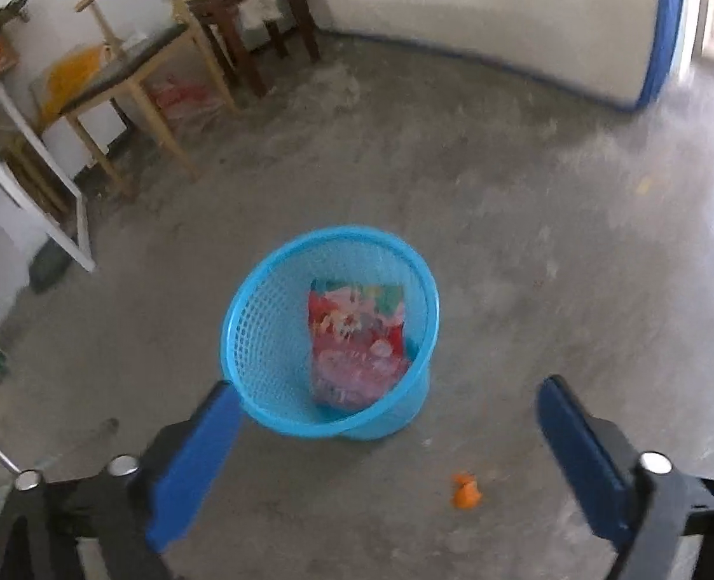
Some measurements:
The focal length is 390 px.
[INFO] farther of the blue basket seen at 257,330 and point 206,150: point 206,150
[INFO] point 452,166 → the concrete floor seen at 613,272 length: 40.0cm
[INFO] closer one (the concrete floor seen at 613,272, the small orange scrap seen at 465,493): the small orange scrap
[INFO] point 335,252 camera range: 49.3cm
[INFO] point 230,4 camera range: 96.0cm
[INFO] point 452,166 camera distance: 78.0cm
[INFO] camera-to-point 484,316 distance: 58.5cm
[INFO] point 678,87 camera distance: 73.2cm
